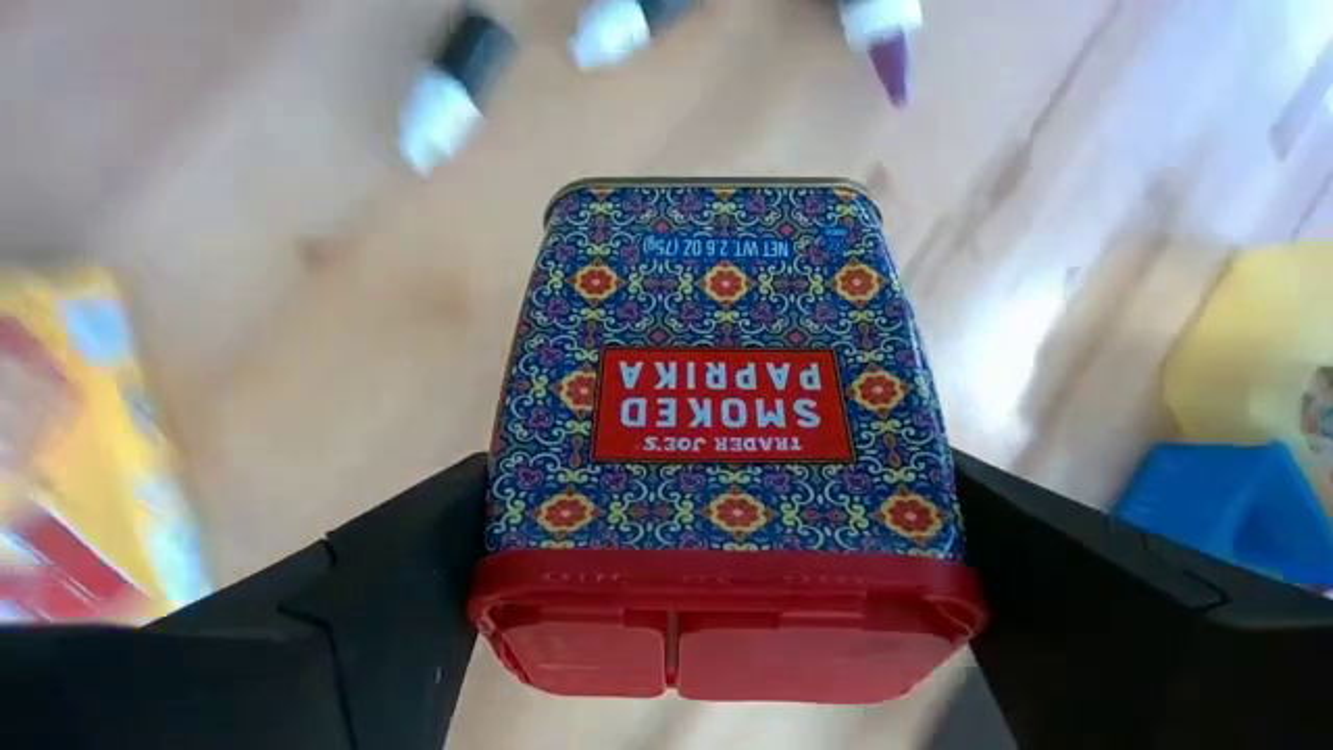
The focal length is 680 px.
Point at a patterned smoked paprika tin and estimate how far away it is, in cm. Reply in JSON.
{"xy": [723, 561], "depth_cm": 8.2}
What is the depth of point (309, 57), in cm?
19.2
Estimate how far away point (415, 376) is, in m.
0.22
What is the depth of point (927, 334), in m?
0.30
